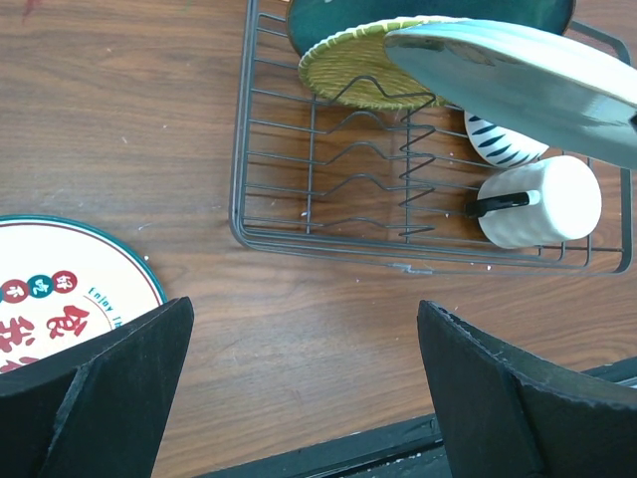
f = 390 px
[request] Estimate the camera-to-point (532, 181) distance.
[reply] 36.5 centimetres
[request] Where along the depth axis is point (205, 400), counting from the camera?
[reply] 34.3 centimetres
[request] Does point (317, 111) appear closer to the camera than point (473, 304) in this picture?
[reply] Yes
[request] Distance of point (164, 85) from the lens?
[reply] 34.4 centimetres
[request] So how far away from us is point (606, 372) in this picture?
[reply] 53.3 centimetres
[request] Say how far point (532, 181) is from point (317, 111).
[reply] 22.0 centimetres
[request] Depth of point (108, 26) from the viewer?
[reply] 33.0 centimetres
